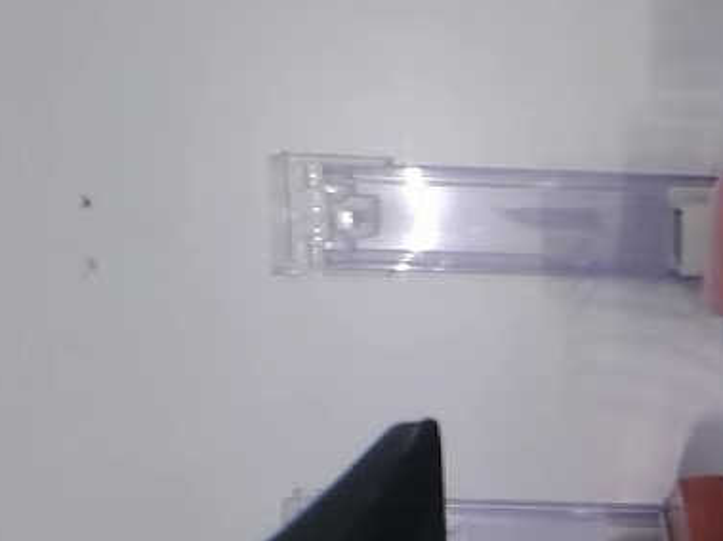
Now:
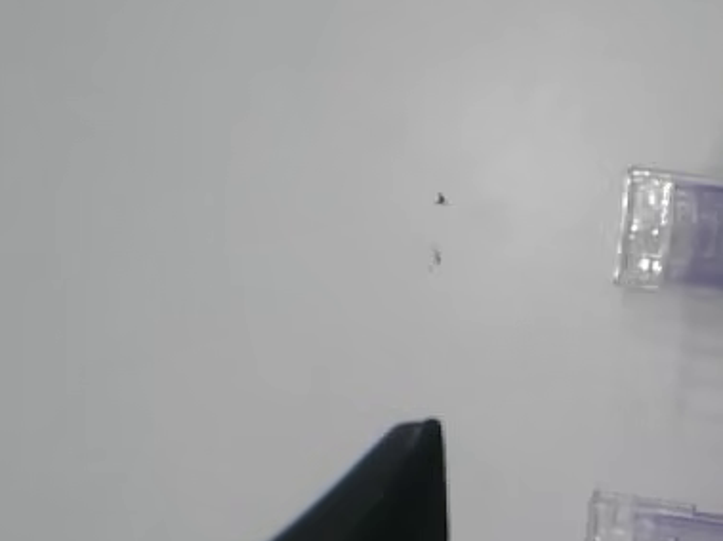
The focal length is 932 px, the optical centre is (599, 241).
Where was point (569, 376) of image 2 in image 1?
[242, 373]
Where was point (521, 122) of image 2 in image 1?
[158, 114]
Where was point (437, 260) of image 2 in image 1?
[92, 267]
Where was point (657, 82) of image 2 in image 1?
[293, 63]
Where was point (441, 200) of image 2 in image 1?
[87, 202]
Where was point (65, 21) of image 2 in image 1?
out of view
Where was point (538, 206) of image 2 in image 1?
[187, 200]
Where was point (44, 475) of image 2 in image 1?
out of view
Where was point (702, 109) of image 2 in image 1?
[344, 88]
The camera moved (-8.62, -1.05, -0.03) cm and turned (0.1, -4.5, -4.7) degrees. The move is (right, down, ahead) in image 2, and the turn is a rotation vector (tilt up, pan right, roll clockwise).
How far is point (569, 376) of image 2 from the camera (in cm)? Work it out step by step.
Same point in image 1: (242, 373)
Lens distortion: small
With the camera's turn undone = (242, 373) rotated by (-0.1, 4.5, 4.7) degrees = (314, 345)
Shift in x = 314 - 569 = -255 px
Pixels from centre = 314 - 599 = -285 px
Depth = (focal length × move right - pixels from centre × move ahead) / shift = (932 × (-8.62) - (-285) × (-0.03)) / (-255) = (-8033.84 - 8.55) / (-255) = -8042.39 / (-255) = 31.5 cm
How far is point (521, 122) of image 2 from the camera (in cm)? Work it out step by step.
Same point in image 1: (158, 114)
Lens distortion: small
With the camera's turn undone = (158, 114) rotated by (-0.1, 4.5, 4.7) degrees = (256, 88)
Shift in x = 256 - 521 = -265 px
Pixels from centre = 256 - 599 = -343 px
Depth = (focal length × move right - pixels from centre × move ahead) / shift = (932 × (-8.62) - (-343) × (-0.03)) / (-265) = (-8033.84 - 10.29) / (-265) = -8044.13 / (-265) = 30.4 cm
